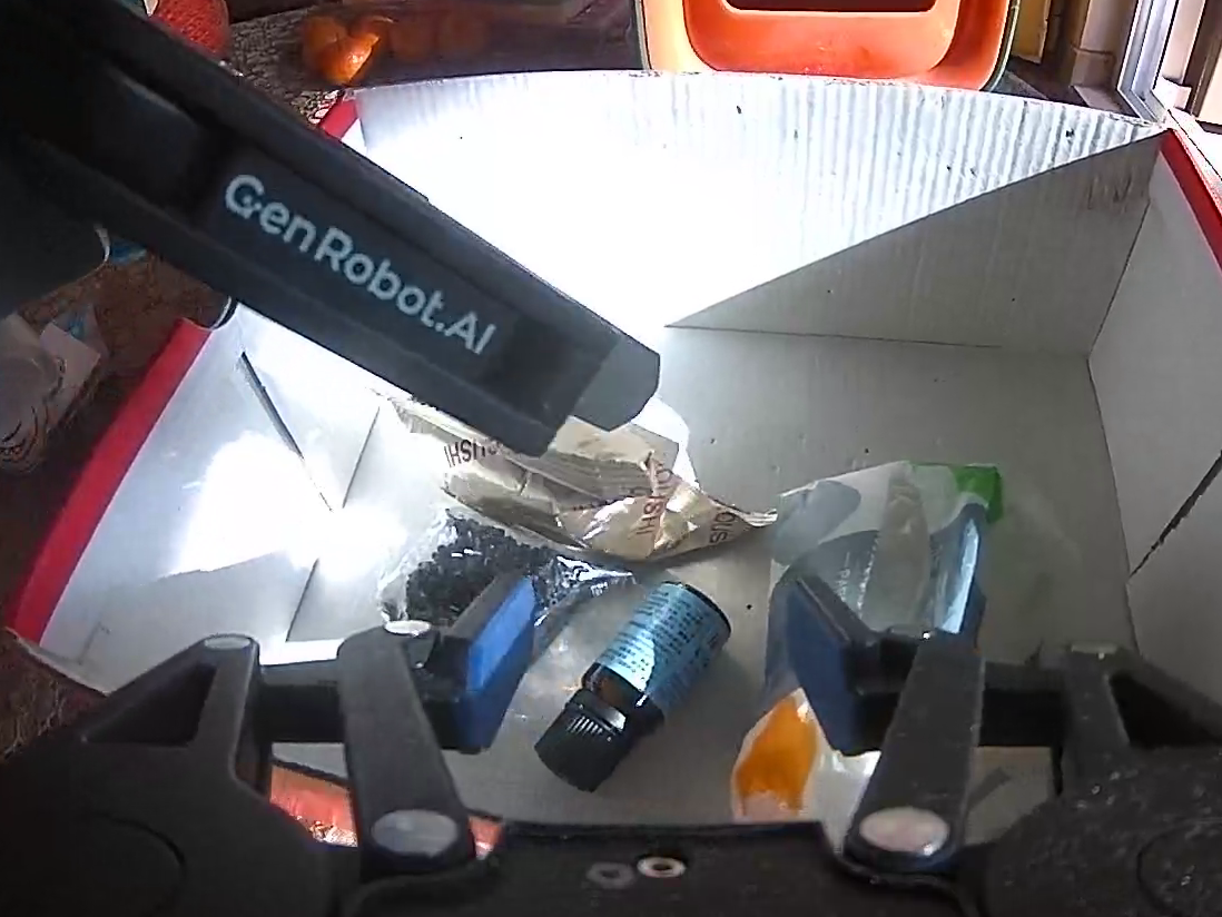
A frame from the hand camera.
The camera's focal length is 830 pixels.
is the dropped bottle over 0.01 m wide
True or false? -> True.
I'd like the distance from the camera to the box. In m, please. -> 0.256 m.
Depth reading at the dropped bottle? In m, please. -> 0.205 m.
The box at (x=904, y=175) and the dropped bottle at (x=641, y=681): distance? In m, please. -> 0.176 m.
